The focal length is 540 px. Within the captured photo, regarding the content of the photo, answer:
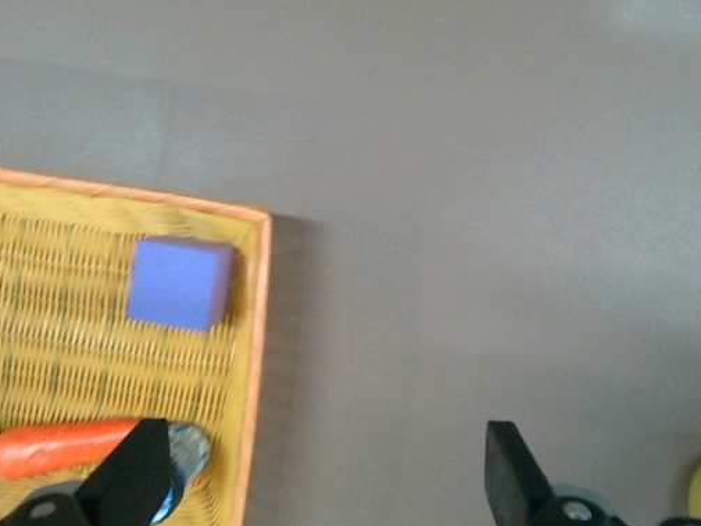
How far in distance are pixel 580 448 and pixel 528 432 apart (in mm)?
48

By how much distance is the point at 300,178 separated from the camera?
45.4 centimetres

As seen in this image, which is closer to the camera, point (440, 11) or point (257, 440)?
point (440, 11)

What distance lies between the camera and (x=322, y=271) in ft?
1.50

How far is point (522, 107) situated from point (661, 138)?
0.391 feet

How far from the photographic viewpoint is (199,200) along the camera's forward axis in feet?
1.29

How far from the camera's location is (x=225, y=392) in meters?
0.46

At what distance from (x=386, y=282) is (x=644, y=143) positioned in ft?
0.81

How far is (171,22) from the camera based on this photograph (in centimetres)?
45.0

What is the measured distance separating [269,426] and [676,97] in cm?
44.2

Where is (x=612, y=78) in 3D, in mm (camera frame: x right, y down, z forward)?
(219, -154, 438)

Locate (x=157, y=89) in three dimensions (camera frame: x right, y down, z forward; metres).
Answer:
(-0.164, -0.147, 0.454)

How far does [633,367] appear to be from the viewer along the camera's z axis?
45.4 centimetres

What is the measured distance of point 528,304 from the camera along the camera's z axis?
1.490 feet

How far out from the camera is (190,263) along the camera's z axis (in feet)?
1.29

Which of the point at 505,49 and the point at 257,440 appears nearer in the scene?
the point at 505,49

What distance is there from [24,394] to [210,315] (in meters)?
0.21

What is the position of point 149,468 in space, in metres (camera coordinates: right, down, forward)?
(-0.052, 0.053, 0.140)

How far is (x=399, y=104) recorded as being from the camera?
447 millimetres

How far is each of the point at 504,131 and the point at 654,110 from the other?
0.415ft
